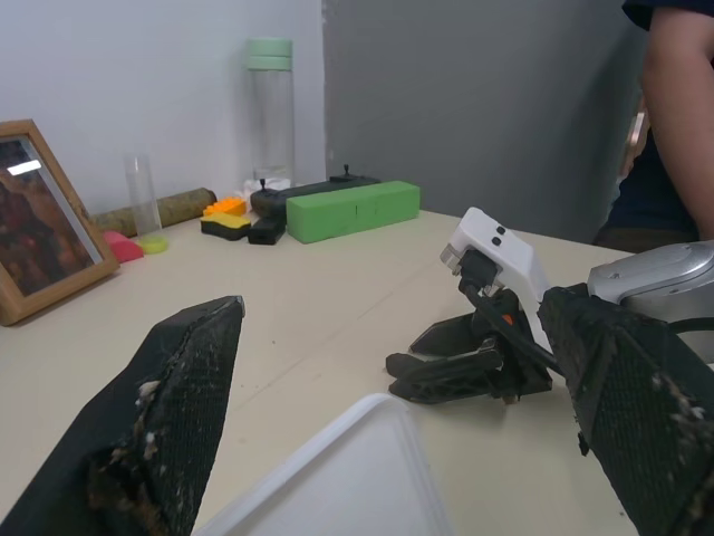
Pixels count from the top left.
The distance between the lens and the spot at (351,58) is 86.0 centimetres.
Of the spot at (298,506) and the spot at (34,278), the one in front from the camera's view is the spot at (298,506).
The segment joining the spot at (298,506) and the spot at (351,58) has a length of 87.3 centimetres.
